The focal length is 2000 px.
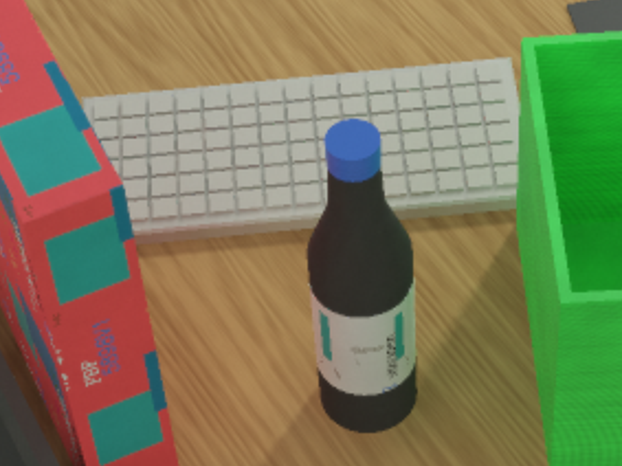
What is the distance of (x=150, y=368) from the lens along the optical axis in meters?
1.09

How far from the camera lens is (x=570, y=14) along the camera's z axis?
1.44m

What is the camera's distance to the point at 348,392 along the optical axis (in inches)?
46.79

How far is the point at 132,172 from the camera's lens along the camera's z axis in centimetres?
134.4

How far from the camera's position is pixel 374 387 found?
1182 mm

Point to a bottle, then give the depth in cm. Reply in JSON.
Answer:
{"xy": [361, 289], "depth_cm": 111.1}

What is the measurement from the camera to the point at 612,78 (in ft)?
3.96

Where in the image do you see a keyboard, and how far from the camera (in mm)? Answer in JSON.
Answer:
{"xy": [275, 148], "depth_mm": 1350}

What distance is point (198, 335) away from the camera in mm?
1273
